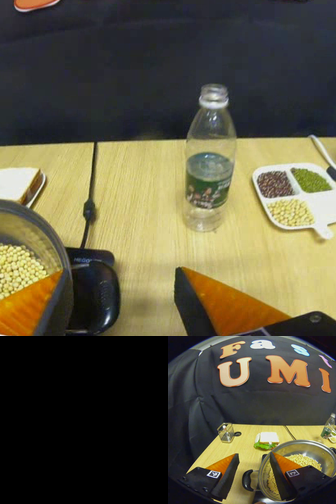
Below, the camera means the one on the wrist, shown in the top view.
Operator: What's the range from the camera to pixel 189,307, in m? Digits only.
Robot: 0.110
Operator: Pixel 89,31: less than 0.3 m from camera? Answer yes or no.
Robot: no
Operator: Verify: pixel 215,322 has smaller depth from the camera than pixel 111,129. Answer yes or no.
Robot: yes
Operator: I need the actual distance from pixel 139,137 to pixel 111,129, not the on-screen one. Use m. Digits only.
Robot: 0.067
Operator: How far off is pixel 26,295 from whoever took this picture, in m? Digits only.
Robot: 0.096
Operator: Estimate how far pixel 26,295 lies from pixel 89,31 in the physical scene. Use m. Digits only.
Robot: 0.490
